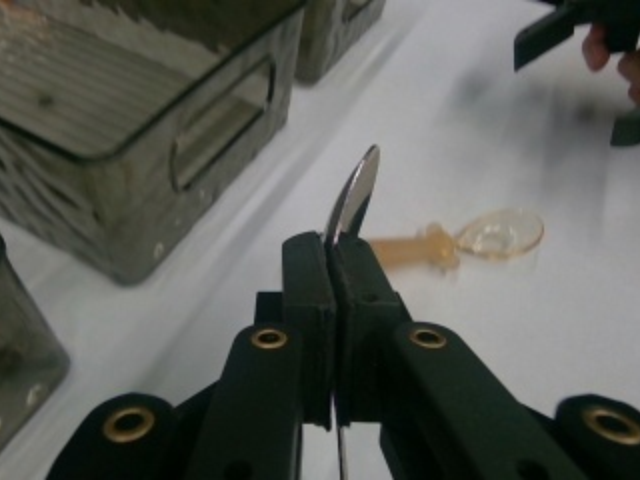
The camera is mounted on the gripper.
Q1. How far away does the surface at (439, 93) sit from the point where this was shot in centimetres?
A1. Close to 33.0 centimetres.

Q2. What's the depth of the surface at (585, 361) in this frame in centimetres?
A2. Depth: 21.2 centimetres.

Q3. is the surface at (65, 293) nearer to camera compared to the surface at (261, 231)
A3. Yep.

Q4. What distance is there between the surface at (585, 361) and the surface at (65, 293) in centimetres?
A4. Estimated: 23.9 centimetres.

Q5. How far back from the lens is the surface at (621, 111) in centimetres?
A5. 35.7 centimetres, roughly.

